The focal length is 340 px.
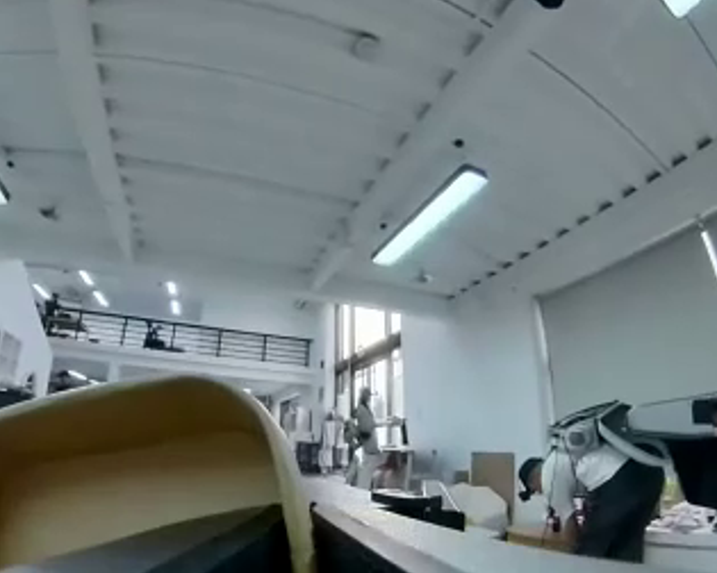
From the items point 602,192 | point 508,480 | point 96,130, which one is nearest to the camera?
point 96,130

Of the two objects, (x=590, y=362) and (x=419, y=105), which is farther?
(x=590, y=362)

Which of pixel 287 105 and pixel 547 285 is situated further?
pixel 547 285

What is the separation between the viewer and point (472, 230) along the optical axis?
10.278 ft

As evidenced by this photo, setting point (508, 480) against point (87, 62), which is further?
point (508, 480)

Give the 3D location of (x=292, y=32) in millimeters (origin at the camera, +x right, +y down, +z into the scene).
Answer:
(-279, -1242, 1493)

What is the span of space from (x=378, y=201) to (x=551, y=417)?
2680 millimetres

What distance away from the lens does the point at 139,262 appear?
2.96 m

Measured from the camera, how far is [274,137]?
82.43 inches

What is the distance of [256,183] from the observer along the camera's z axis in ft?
8.06

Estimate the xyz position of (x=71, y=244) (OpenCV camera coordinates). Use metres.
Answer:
(-2.733, -0.492, 2.676)

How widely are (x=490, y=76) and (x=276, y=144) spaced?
130.6cm

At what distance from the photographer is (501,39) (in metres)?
1.45

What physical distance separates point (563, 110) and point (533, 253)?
1.76 metres

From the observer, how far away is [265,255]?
3.43m

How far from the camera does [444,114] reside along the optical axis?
184.8 centimetres

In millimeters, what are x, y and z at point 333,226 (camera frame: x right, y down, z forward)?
(-213, -531, 3028)

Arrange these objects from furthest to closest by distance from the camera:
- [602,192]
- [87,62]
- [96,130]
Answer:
1. [602,192]
2. [96,130]
3. [87,62]

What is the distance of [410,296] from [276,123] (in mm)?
2777

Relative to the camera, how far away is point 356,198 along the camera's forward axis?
8.860 feet

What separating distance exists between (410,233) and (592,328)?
208.3 centimetres

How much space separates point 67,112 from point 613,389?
4.71 m

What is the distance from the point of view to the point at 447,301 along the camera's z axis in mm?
4534
